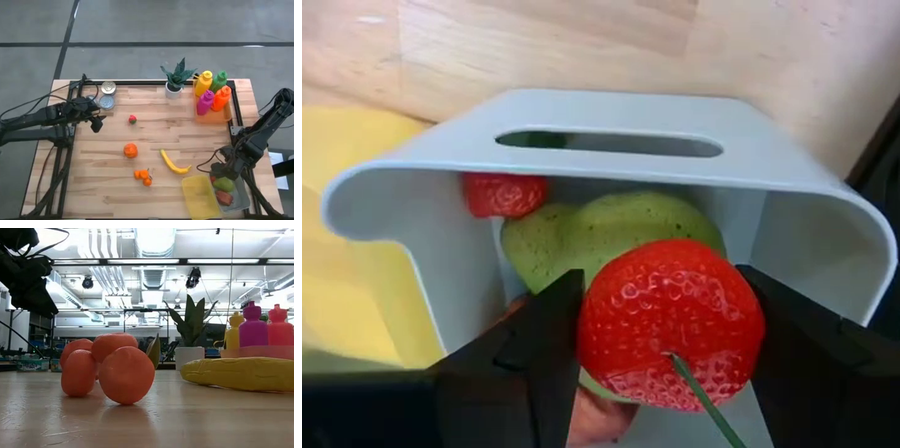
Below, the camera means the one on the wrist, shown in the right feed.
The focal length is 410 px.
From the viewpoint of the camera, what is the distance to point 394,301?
0.241m

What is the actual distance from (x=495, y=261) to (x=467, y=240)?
0.107 ft

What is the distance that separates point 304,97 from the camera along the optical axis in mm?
177

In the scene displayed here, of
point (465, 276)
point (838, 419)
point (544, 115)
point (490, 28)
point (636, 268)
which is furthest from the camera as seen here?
point (465, 276)

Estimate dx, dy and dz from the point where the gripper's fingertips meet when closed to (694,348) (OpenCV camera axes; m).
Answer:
(0.000, 0.006, -0.029)

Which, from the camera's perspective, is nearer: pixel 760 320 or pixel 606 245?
pixel 760 320

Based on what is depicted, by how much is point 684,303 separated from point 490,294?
0.143 metres

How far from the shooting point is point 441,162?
0.294 feet

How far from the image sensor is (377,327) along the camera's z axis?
0.840ft

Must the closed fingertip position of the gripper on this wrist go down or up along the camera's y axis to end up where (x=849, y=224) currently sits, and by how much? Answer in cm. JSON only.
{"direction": "up", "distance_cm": 1.8}

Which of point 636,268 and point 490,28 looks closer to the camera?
point 636,268

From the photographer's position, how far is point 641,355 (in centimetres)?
8.0

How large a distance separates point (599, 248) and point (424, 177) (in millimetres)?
62

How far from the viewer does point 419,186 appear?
0.448ft

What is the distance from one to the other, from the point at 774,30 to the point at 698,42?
0.027 m

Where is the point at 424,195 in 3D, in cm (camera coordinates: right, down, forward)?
(-5.9, -0.9, 14.0)

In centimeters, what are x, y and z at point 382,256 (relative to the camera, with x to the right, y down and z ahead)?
(-11.5, 1.7, 22.3)

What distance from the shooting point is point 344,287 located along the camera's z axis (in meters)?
0.240

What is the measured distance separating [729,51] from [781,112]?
0.104ft

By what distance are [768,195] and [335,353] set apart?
0.282 metres

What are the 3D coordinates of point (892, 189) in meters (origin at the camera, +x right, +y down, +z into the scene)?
(0.104, -0.012, 0.137)

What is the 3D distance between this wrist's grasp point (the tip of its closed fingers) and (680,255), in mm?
28

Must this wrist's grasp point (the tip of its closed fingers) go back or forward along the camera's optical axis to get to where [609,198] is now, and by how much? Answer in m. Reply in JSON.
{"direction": "forward", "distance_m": 0.040}

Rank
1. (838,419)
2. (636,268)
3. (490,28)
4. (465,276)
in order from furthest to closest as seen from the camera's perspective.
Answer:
1. (465,276)
2. (490,28)
3. (636,268)
4. (838,419)

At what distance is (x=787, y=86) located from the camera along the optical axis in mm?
148

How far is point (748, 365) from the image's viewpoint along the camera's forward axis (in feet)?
0.266
